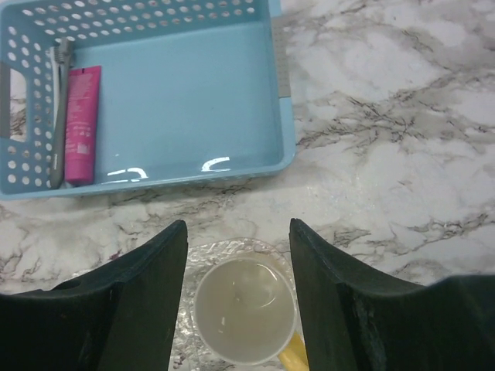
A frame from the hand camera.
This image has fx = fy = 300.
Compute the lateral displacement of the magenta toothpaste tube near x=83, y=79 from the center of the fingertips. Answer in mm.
left by 201 mm
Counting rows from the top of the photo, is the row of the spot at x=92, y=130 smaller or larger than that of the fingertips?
smaller
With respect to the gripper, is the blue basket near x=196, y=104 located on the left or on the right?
left
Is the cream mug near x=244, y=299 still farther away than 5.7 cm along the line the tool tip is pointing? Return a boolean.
false
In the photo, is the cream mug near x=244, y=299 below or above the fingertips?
below
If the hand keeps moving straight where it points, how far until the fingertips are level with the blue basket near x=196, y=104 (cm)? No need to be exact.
23 cm
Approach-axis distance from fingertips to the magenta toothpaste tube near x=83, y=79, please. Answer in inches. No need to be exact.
10 in
